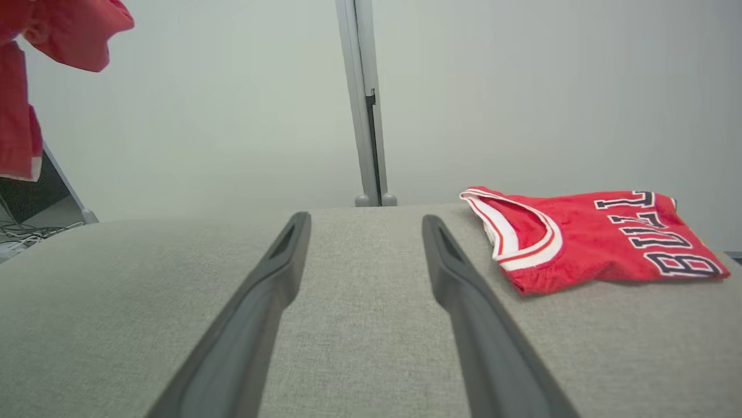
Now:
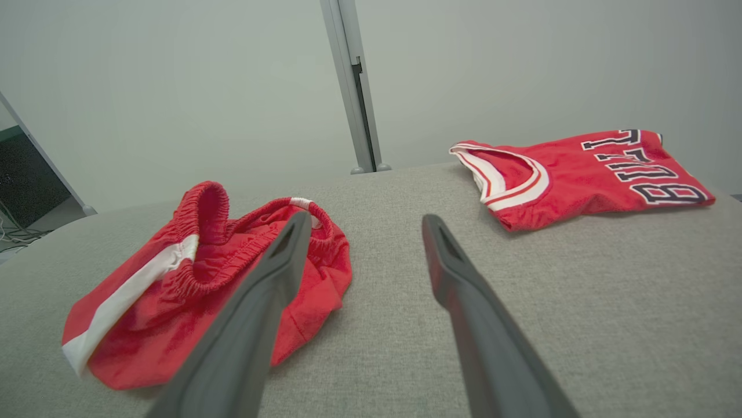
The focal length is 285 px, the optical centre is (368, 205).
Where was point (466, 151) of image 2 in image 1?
[477, 197]
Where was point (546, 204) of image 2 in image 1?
[560, 268]
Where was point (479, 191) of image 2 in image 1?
[489, 244]
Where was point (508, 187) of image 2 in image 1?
[520, 244]
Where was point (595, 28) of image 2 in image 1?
[608, 80]
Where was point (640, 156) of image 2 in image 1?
[653, 220]
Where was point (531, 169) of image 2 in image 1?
[544, 227]
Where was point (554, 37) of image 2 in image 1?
[567, 86]
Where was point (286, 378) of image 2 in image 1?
out of view
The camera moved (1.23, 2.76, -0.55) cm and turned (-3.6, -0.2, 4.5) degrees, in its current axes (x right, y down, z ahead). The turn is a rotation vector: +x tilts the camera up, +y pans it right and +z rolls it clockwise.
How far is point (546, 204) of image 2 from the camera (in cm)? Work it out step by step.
Same point in image 1: (560, 268)
Lens distortion: small
Corrected for the turn = (560, 268) rotated by (3.6, 0.2, -4.5) degrees = (563, 235)
Shift in y = 235 − 204 = 31 px
Pixels from centre = 235 − 205 = 30 px
Depth = (focal length × move down − pixels from centre × move ahead) / shift = (285 × 2.76 − 30 × (-0.55)) / 31 = (786.6 − (-16.5)) / 31 = 803.1 / 31 = 25.9 cm
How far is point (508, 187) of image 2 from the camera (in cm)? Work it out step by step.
Same point in image 1: (520, 244)
Lens distortion: small
Corrected for the turn = (520, 244) rotated by (3.6, 0.2, -4.5) degrees = (522, 214)
Shift in y = 214 − 187 = 27 px
Pixels from centre = 214 − 205 = 9 px
Depth = (focal length × move down − pixels from centre × move ahead) / shift = (285 × 2.76 − 9 × (-0.55)) / 27 = (786.6 − (-4.95)) / 27 = 791.55 / 27 = 29.3 cm
